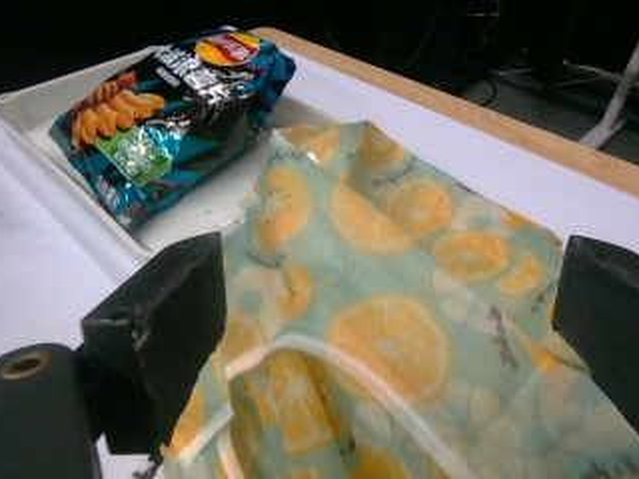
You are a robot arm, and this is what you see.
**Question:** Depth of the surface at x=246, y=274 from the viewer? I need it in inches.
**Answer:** about 8 inches

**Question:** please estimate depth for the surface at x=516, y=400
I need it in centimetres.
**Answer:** about 16 centimetres

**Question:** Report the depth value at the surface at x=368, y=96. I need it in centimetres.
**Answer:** about 50 centimetres

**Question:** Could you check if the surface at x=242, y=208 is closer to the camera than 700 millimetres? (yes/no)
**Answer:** yes

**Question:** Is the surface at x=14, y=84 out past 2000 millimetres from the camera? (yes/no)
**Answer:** no

